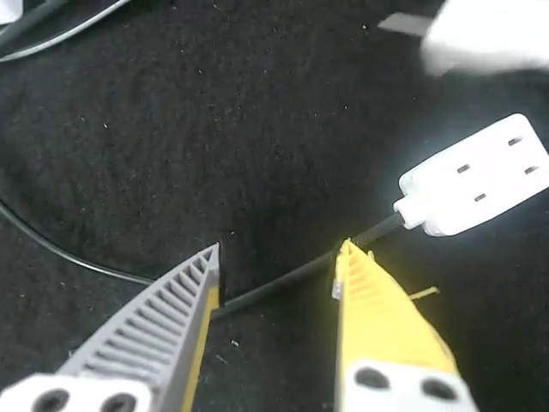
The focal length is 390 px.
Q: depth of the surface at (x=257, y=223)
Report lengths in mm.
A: 155 mm or so.
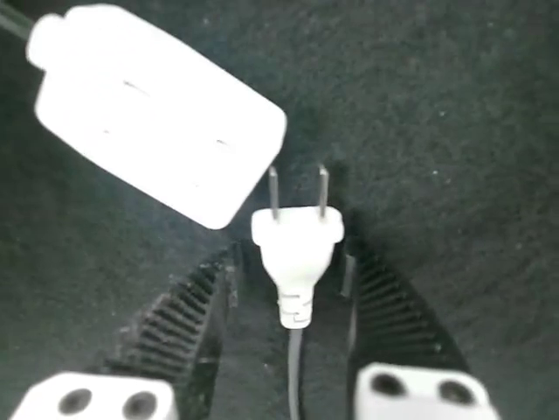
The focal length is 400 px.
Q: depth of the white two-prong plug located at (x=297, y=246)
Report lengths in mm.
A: 104 mm or so.
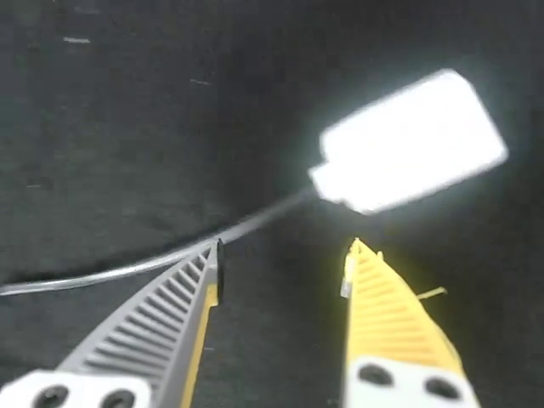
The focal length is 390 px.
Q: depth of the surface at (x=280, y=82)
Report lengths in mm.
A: 147 mm or so.
